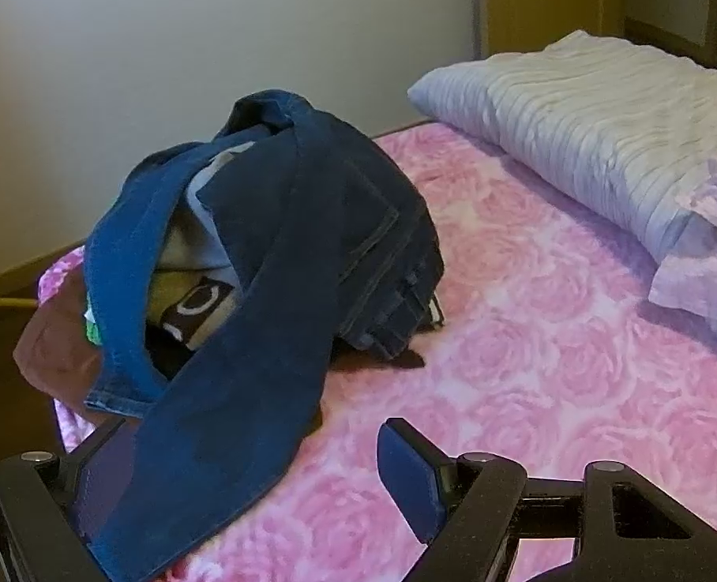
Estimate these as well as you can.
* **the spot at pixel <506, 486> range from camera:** 8.8 centimetres.
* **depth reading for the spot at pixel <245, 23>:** 148.1 centimetres.
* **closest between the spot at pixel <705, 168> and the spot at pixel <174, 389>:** The spot at pixel <174, 389>.
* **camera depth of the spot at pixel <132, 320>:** 54.8 centimetres.
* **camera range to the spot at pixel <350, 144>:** 62.2 centimetres.
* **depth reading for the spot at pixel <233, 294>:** 56.3 centimetres.
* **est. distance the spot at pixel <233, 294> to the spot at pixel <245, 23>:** 119.4 centimetres.
